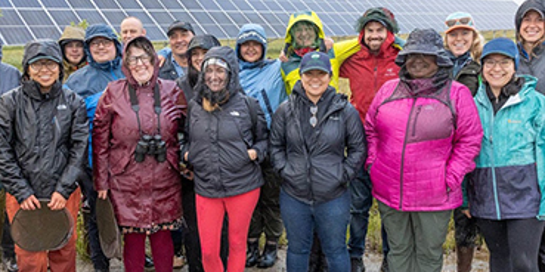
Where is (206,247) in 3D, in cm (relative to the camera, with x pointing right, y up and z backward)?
(-51, -84, -402)

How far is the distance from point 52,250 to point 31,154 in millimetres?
706

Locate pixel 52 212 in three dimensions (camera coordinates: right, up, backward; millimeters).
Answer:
(-1552, -536, -3698)

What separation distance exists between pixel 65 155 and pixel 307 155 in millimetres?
1733

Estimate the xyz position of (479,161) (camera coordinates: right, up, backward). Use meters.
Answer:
(1.42, -0.18, -3.77)

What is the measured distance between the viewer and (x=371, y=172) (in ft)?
12.9

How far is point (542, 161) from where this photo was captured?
12.0 ft

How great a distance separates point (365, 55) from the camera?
15.3 ft

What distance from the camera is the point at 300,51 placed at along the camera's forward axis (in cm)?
458

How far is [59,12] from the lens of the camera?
1560cm

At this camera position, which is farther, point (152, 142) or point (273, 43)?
point (273, 43)

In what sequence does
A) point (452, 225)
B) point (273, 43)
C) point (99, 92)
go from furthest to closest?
1. point (273, 43)
2. point (452, 225)
3. point (99, 92)

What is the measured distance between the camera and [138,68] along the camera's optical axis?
12.7 feet

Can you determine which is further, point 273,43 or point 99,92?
point 273,43

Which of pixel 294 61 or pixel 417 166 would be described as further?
pixel 294 61

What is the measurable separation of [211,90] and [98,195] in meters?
1.22

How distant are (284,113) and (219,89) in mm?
509

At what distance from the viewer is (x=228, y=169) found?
12.6 feet

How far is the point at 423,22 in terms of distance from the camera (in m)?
30.5

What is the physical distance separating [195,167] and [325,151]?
957 mm

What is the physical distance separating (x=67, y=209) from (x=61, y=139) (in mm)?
502

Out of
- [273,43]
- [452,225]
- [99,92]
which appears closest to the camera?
[99,92]

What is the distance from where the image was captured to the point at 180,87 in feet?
14.0
